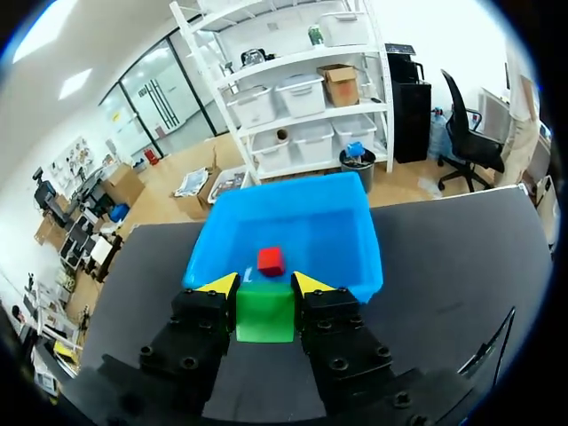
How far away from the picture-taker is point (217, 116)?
2981 millimetres

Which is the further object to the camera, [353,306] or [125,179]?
[125,179]

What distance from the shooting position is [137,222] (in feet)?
6.500

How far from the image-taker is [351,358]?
0.044m

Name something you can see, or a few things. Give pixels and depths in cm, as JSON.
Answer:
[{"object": "box", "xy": [346, 231], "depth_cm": 25.9}, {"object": "green cube", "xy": [264, 311], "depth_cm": 9.0}, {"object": "red cube", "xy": [271, 259], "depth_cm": 23.7}]

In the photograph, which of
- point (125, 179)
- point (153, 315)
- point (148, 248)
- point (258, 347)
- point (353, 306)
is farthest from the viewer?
point (125, 179)

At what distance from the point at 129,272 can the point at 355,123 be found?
1575mm

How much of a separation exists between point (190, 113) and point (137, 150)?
1665 mm

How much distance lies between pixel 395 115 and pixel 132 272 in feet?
5.654

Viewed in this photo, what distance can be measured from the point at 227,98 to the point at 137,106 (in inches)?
120.90

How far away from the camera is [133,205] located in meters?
2.388

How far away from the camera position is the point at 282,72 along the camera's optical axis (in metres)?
1.249

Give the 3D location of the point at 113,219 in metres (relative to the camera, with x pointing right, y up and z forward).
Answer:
(-2.474, -0.193, 2.111)

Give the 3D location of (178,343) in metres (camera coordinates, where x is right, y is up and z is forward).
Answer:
(-0.036, -0.051, 0.050)

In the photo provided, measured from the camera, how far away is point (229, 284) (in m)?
0.092

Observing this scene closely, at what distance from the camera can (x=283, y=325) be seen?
8.8cm

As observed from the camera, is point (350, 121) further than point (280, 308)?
Yes

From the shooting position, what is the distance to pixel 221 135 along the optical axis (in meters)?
3.007
